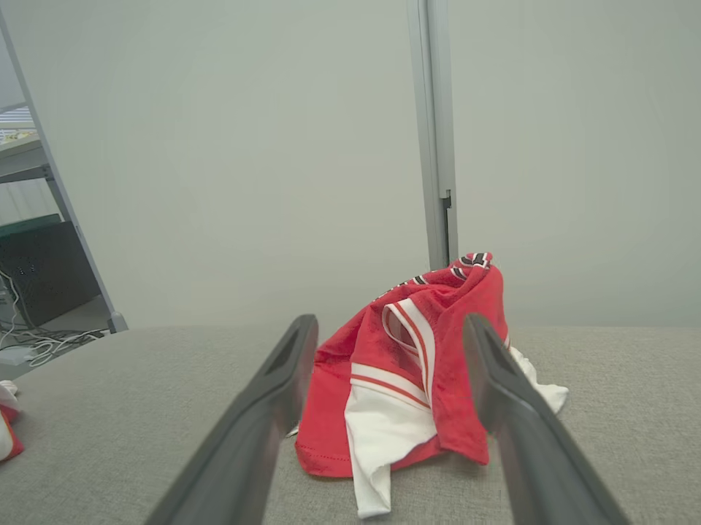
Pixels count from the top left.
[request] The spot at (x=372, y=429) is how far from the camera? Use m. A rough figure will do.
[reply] The depth is 0.25 m.
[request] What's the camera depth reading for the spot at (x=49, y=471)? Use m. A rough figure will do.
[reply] It's about 0.30 m away.
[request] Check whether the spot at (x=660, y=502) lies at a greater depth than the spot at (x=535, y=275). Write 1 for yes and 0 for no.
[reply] 0
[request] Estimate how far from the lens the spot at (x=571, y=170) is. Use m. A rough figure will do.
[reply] I'd say 0.58 m.
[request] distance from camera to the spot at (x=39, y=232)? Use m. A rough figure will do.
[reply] That's 1.92 m.
